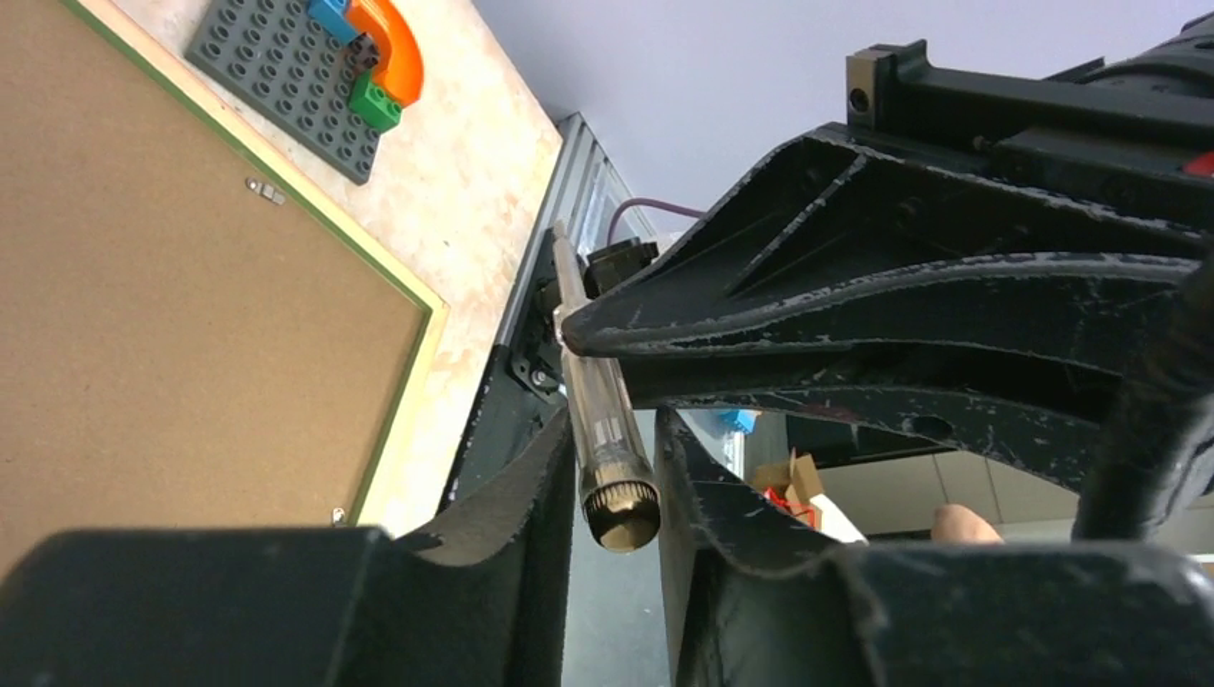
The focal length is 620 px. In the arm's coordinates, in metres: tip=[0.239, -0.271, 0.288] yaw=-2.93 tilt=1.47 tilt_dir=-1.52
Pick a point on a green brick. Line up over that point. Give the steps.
Green brick: at (372, 106)
Where the gripper would land: (617, 423)
Gap right in the image ≈ 0.044 m (as if seen from straight overhead; perspective puts the point's pixel left of the landing spot)
Gap up in the image ≈ 0.319 m
Image right, in the arm's axes = (cos(yaw), sin(yaw)) = (cos(-2.93), sin(-2.93)) = (-0.978, -0.210)
Image up, in the arm's axes = (-sin(yaw), cos(yaw)) = (0.210, -0.978)
Move = gap right * image right + gap up * image up = 0.044 * (-0.978, -0.210) + 0.319 * (0.210, -0.978) = (0.024, -0.321) m
Goal = tip + move = (0.239, -0.271) + (0.024, -0.321) = (0.263, -0.592) m
Length of the move = sqrt(0.024^2 + (-0.321)^2) = 0.322 m
Lined up before moving (within 0.02 m)? 0.322 >= 0.02, so no
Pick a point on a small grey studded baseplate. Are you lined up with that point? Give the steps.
Small grey studded baseplate: at (271, 56)
Where the gripper would land: (617, 423)
Gap right in the image ≈ -0.024 m
Gap up in the image ≈ 0.308 m
Image right, in the arm's axes = (cos(yaw), sin(yaw)) = (cos(-2.93), sin(-2.93)) = (-0.978, -0.210)
Image up, in the arm's axes = (-sin(yaw), cos(yaw)) = (0.210, -0.978)
Move = gap right * image right + gap up * image up = -0.024 * (-0.978, -0.210) + 0.308 * (0.210, -0.978) = (0.088, -0.296) m
Goal = tip + move = (0.239, -0.271) + (0.088, -0.296) = (0.327, -0.567) m
Length of the move = sqrt(0.088^2 + (-0.296)^2) = 0.309 m
Lined up (within 0.02 m)? 0.309 >= 0.02, so no
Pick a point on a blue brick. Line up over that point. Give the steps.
Blue brick: at (340, 29)
Where the gripper would land: (617, 423)
Gap right in the image ≈ 0.006 m (as if seen from straight overhead; perspective puts the point's pixel left of the landing spot)
Gap up in the image ≈ 0.364 m
Image right, in the arm's axes = (cos(yaw), sin(yaw)) = (cos(-2.93), sin(-2.93)) = (-0.978, -0.210)
Image up, in the arm's axes = (-sin(yaw), cos(yaw)) = (0.210, -0.978)
Move = gap right * image right + gap up * image up = 0.006 * (-0.978, -0.210) + 0.364 * (0.210, -0.978) = (0.071, -0.357) m
Goal = tip + move = (0.239, -0.271) + (0.071, -0.357) = (0.310, -0.628) m
Length of the move = sqrt(0.071^2 + (-0.357)^2) = 0.364 m
Lined up before moving (within 0.02 m)? 0.364 >= 0.02, so no
